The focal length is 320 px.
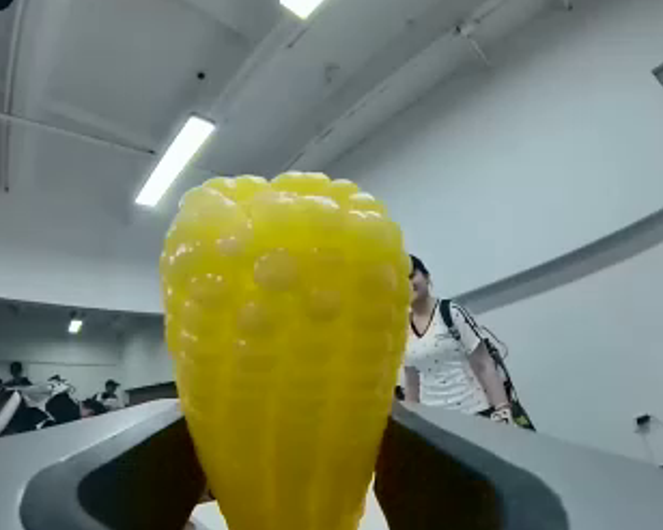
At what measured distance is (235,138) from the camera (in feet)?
9.682

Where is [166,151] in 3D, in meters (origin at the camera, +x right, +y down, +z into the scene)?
(-1.257, -0.866, 2.209)

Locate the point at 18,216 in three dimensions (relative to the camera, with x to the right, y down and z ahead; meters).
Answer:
(-3.525, -0.495, 2.684)

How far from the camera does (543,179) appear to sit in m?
1.980

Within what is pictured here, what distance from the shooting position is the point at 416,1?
1.954 m

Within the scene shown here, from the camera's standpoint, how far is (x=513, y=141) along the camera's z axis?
2114 mm

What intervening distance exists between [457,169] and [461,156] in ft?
0.345

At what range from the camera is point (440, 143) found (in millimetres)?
2481

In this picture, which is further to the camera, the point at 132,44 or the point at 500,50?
the point at 500,50

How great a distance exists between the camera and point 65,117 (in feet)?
7.183

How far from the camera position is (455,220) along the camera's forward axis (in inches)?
93.79

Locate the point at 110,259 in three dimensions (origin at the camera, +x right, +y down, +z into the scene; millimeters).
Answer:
(-2658, -31, 3411)

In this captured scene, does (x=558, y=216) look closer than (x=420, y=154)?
Yes

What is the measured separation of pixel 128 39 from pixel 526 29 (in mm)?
3042

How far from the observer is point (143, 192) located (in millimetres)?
2582

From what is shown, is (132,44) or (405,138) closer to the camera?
(132,44)

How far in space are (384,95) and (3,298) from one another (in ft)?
13.946

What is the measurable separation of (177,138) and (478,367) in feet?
7.680

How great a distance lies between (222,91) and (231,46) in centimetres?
36.1

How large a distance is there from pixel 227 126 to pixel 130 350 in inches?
212.92

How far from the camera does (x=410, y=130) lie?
8.754 ft
